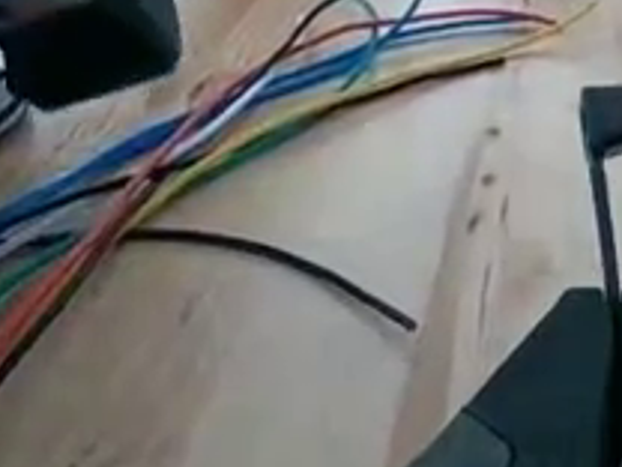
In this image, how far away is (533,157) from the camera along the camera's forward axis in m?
0.27

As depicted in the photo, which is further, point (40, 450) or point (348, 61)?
point (348, 61)

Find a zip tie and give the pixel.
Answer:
(605, 190)

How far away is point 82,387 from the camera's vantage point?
0.20 meters

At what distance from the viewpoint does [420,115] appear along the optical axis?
288 mm

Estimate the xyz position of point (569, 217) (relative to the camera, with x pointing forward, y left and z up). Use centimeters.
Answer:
(24.1, -6.6, 0.4)

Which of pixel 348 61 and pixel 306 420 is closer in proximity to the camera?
pixel 306 420

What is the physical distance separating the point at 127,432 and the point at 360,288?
58mm

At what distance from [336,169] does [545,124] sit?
0.07 metres

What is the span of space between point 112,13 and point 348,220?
9.3 cm

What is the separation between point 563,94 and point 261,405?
0.16 meters

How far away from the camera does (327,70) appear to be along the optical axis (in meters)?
0.31

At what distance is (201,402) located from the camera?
0.632 feet

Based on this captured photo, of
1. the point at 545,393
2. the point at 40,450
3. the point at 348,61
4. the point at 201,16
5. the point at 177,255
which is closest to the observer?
the point at 545,393

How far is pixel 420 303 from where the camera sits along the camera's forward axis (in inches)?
8.44

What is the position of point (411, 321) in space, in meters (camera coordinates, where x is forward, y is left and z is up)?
(0.208, -0.022, -0.019)

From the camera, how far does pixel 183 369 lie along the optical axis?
20.1 cm

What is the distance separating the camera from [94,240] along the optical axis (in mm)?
233
